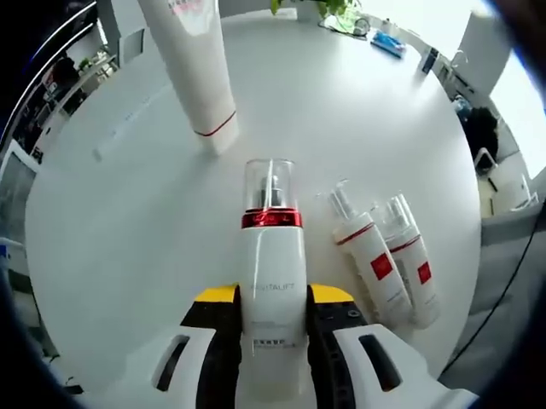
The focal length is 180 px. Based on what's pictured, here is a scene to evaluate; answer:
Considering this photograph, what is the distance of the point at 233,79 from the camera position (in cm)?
22.7

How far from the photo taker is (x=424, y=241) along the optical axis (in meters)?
0.140

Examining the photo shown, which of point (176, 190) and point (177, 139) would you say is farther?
point (177, 139)

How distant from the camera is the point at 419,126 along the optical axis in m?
0.209

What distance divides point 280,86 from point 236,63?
126 millimetres

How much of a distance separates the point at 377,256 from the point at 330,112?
6.99 inches

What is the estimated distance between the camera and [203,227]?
14.2cm

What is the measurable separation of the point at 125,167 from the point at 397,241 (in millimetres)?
294

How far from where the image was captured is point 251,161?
15.8 centimetres

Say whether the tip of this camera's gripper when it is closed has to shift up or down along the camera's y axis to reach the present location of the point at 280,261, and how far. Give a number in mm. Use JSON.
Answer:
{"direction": "up", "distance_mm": 20}

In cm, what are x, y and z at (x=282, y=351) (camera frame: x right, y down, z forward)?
(0.3, 7.8, 7.3)

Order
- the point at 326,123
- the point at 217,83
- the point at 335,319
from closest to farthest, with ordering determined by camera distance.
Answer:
1. the point at 335,319
2. the point at 217,83
3. the point at 326,123

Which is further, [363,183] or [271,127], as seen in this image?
[271,127]

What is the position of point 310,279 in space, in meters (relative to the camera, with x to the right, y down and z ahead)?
(0.026, 0.057, 0.129)

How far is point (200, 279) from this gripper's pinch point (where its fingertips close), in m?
0.058

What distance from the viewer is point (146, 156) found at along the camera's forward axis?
0.170 meters

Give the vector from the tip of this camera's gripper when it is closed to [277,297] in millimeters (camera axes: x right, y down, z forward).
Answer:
(3, -2, -40)

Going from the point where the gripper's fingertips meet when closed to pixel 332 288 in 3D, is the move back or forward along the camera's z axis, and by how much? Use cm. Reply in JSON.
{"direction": "back", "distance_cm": 3.2}

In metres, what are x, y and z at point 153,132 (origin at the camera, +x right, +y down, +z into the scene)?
(-0.163, -0.095, 0.185)

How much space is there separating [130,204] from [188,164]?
8.1 cm

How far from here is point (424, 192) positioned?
16.2 centimetres

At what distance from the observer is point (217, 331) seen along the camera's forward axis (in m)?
0.060

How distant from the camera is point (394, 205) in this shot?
0.127 meters

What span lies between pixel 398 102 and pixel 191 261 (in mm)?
379

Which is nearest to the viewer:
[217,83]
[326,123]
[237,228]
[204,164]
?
[217,83]

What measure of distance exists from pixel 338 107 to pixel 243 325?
24.9 centimetres

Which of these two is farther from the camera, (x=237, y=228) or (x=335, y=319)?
(x=237, y=228)
